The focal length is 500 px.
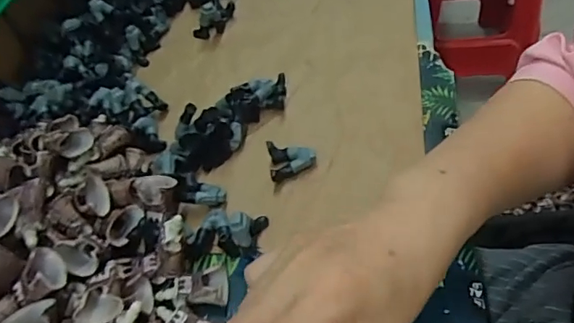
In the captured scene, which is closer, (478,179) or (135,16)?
(478,179)

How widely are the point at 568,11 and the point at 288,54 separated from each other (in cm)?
152.1

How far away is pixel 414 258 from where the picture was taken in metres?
0.245

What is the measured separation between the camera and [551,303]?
0.369 m

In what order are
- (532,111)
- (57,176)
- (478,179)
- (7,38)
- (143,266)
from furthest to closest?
(7,38) > (57,176) > (143,266) > (532,111) > (478,179)

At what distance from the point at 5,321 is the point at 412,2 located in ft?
1.565

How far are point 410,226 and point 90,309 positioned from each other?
20.6 cm

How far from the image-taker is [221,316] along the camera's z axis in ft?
1.096

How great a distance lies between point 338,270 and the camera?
23.1 centimetres

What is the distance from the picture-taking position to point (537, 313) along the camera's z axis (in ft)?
1.201

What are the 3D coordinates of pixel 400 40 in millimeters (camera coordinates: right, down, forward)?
(113, -121, 496)

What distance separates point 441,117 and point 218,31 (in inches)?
10.64

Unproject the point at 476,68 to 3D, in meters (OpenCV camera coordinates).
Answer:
(0.517, -0.254, 1.355)

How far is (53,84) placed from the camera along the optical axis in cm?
48.4

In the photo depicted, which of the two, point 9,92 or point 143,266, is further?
point 9,92

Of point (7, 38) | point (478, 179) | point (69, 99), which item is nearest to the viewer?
point (478, 179)

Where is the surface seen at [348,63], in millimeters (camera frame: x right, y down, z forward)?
(61, -96, 487)

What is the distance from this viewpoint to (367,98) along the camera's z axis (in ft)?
1.467

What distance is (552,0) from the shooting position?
159.7 cm

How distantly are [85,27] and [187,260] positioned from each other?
0.308m

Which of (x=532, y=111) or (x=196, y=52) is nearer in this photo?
(x=532, y=111)

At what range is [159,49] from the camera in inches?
21.61

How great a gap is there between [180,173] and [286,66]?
0.515 feet
